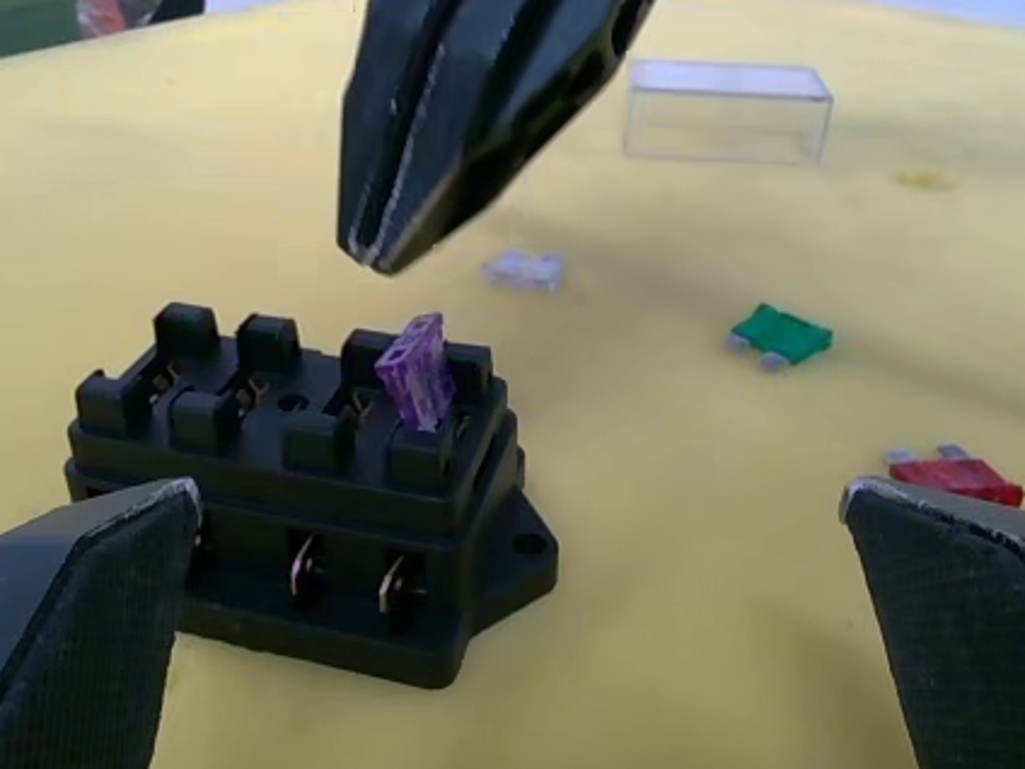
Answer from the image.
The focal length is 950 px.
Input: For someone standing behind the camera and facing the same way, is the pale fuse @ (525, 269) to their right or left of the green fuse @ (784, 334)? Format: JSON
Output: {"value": "left"}
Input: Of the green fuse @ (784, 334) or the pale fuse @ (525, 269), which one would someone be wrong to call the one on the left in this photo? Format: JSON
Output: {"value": "the green fuse"}
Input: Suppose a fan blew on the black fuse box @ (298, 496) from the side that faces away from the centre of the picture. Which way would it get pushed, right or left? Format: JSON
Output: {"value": "right"}
